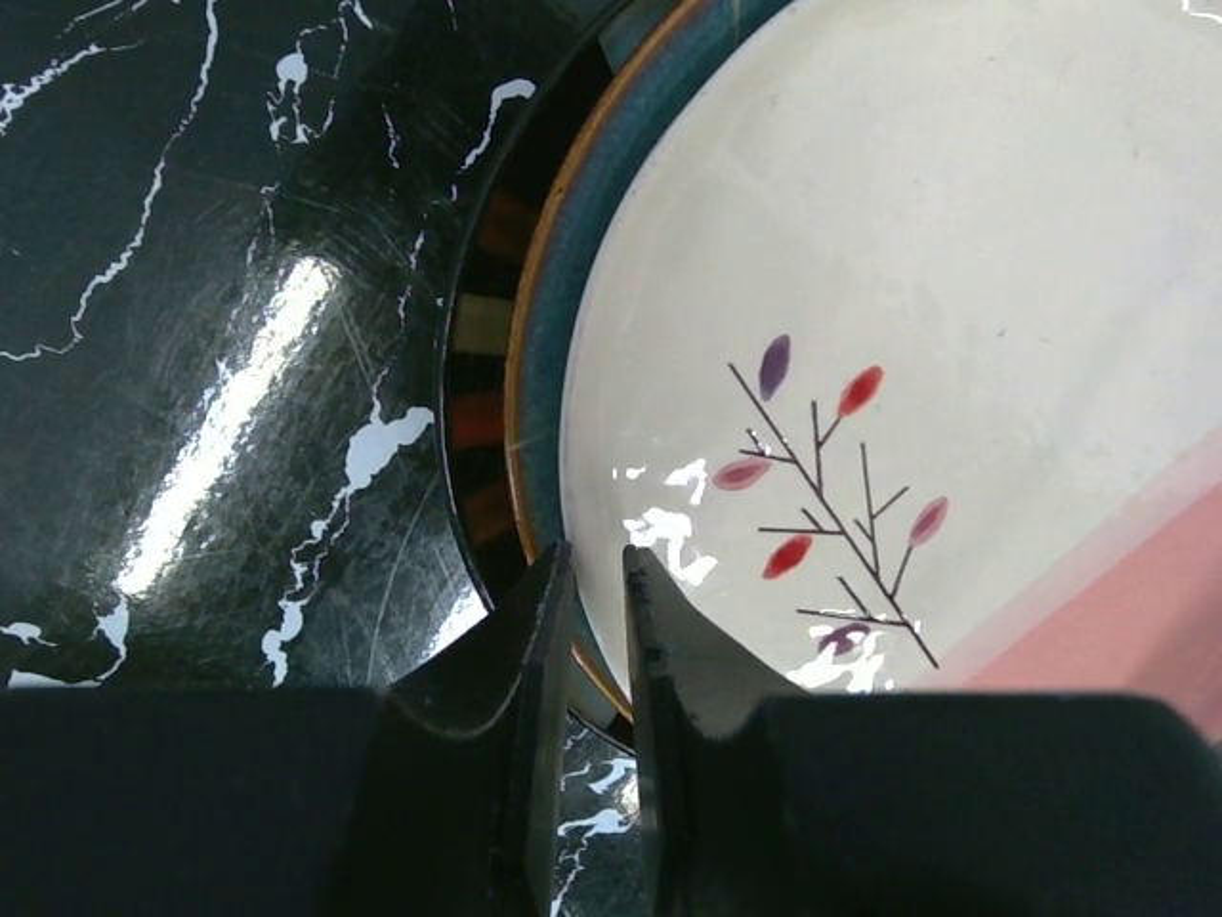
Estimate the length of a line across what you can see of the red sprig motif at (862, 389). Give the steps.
True span ~ 1.3 cm
Endpoints: (838, 414), (881, 371)
Span in pixels = sqrt((881 - 838)**2 + (414 - 371)**2) = 61 px
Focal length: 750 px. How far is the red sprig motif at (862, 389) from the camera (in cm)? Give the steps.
Depth = focal length * true span / span in pixels = 750 * 1.3 / 61 = 16.0 cm
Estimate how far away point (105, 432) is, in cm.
17.2
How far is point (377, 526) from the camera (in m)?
0.191
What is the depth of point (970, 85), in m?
0.148
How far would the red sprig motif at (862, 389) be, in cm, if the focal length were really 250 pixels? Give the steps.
Depth = focal length * true span / span in pixels = 250 * 1.3 / 61 = 5.3 cm
